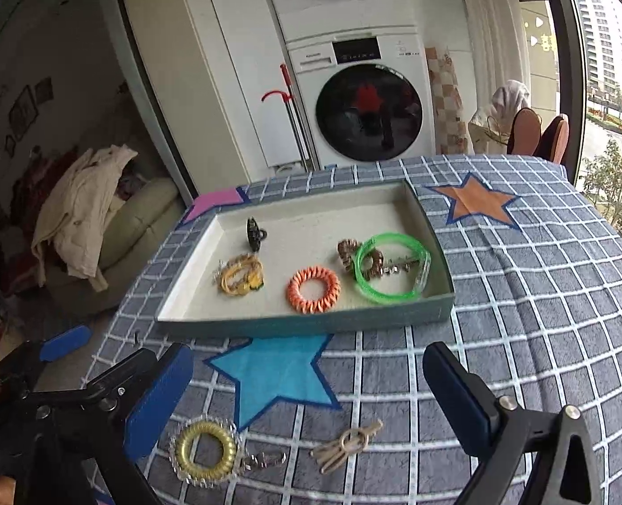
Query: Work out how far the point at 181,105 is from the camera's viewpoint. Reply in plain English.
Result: Estimated at 877 mm.
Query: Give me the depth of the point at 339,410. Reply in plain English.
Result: The point at 339,410 sits about 177 mm away.
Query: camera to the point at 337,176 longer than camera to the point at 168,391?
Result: Yes.
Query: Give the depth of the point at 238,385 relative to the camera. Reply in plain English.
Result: I'd estimate 211 mm.
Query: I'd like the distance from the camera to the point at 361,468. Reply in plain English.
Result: Close to 138 mm.
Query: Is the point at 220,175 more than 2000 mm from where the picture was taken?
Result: No.
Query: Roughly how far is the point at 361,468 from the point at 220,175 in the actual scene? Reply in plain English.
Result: About 1136 mm, straight-line.
